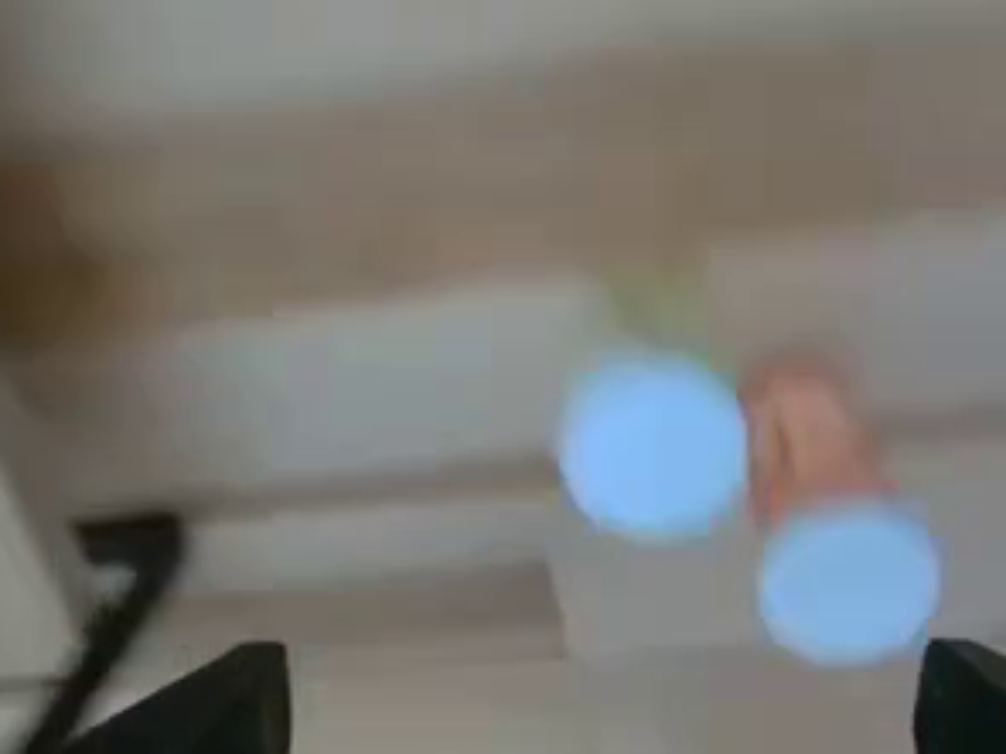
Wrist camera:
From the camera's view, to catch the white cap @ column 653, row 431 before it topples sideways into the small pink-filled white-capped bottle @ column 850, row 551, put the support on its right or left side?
Right.
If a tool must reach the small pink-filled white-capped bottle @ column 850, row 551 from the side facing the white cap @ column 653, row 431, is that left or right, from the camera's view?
Left.
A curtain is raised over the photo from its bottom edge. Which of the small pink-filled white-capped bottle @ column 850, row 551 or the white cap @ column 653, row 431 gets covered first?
The small pink-filled white-capped bottle.
